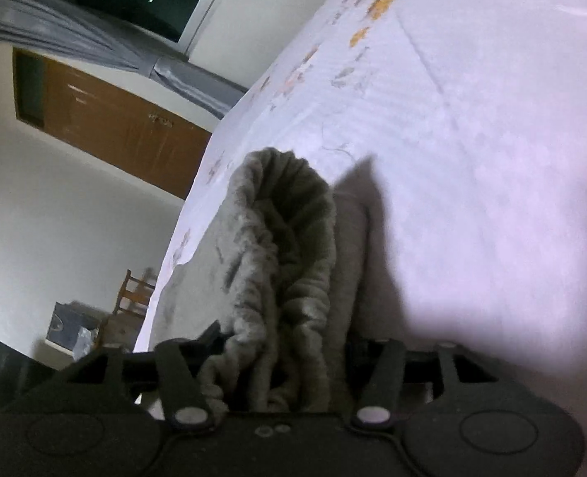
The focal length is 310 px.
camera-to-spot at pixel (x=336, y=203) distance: 13.9 centimetres
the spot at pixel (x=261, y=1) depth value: 111.7 centimetres
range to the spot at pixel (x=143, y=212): 235.0 centimetres
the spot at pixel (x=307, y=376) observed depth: 9.3 centimetres
